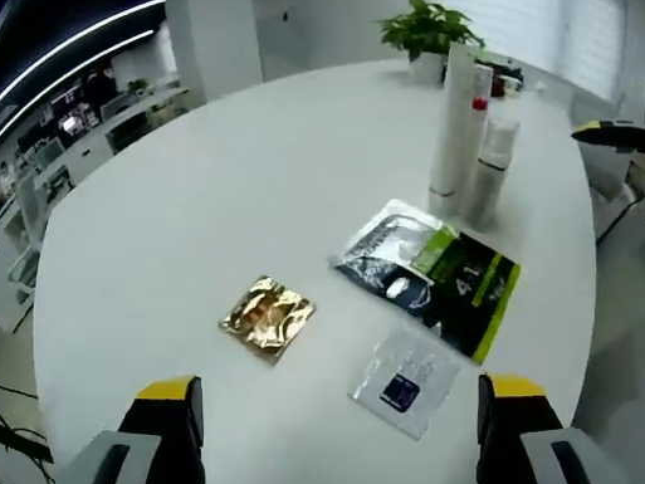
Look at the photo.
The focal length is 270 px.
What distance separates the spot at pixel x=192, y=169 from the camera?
43.2 centimeters
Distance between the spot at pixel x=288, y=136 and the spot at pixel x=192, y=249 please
29.2 centimeters
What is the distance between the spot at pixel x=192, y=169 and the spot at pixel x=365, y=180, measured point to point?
31.0 centimeters
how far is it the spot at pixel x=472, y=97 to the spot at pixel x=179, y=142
63.2 centimeters
